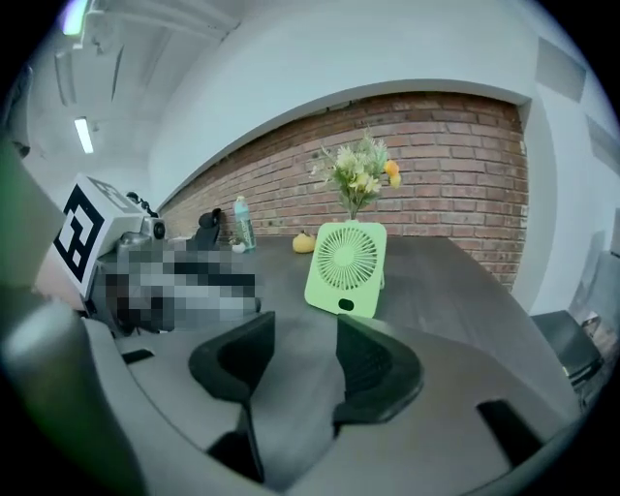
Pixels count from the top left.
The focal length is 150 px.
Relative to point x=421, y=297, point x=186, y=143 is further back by 34 inches.
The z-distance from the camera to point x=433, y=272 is 12 inches.
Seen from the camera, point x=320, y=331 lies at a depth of 8 inches.
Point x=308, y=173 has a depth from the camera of 30 inches.
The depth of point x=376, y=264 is 9 inches.
